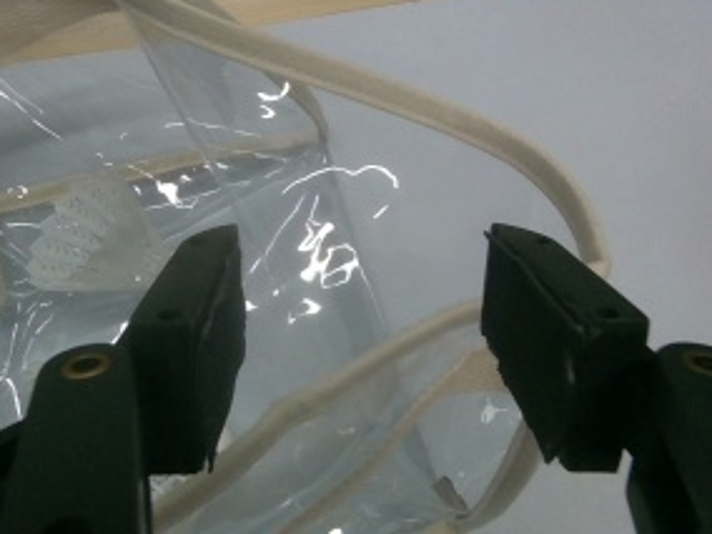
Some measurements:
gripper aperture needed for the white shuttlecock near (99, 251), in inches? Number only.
2.2
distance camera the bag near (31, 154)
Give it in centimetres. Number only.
31.1
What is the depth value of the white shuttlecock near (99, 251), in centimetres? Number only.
27.0
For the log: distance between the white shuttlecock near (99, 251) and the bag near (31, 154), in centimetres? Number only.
8.7
